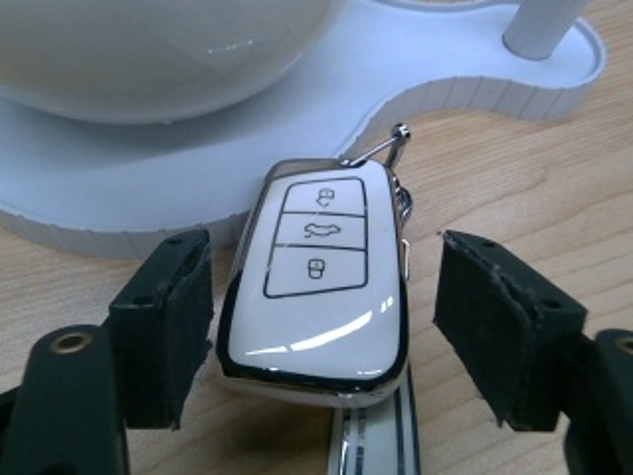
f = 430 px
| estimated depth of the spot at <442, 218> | 0.146 m |
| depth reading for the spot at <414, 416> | 0.109 m |
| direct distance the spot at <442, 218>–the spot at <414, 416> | 0.066 m |
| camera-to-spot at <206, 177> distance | 0.129 m |
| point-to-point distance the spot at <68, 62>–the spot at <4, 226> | 0.068 m |
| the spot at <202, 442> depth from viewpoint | 0.105 m |
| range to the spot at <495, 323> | 0.080 m |
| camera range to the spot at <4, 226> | 0.125 m |
